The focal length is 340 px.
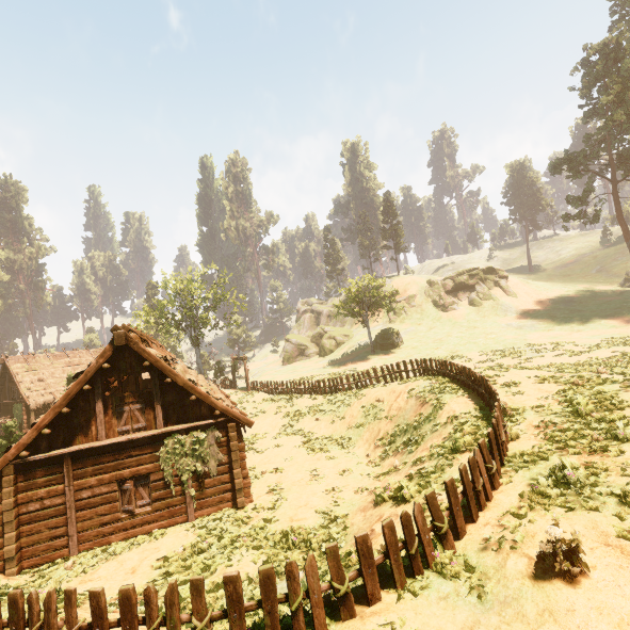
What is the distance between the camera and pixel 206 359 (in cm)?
6641

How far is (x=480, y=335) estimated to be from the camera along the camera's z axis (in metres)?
41.1

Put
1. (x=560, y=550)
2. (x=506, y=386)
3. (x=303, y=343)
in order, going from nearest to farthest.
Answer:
(x=560, y=550) → (x=506, y=386) → (x=303, y=343)

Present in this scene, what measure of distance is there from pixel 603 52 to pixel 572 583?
5423 cm

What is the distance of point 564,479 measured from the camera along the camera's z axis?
8079 millimetres

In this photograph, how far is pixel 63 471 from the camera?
1232 cm

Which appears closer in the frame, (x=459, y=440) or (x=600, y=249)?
(x=459, y=440)

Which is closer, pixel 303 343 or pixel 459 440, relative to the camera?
pixel 459 440

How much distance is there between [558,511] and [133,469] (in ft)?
44.1

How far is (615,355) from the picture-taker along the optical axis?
2441cm

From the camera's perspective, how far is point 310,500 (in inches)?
547

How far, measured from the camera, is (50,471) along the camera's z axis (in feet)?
40.0

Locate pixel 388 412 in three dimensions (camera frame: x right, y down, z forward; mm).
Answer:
(4203, 5577, 19868)

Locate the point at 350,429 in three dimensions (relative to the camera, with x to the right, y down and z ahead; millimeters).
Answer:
(2182, 7164, 21663)

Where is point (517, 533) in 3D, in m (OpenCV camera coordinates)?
(4.04, 4.37, 7.03)

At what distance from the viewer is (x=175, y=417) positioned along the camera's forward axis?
46.2 ft

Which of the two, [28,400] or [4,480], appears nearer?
[4,480]

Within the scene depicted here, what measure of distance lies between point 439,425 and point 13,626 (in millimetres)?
13920

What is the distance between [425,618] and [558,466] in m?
4.90

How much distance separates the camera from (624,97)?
36.7 m

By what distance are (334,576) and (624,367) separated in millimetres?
23689

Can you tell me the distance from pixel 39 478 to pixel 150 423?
387cm

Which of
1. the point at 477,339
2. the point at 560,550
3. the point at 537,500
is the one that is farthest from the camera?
the point at 477,339
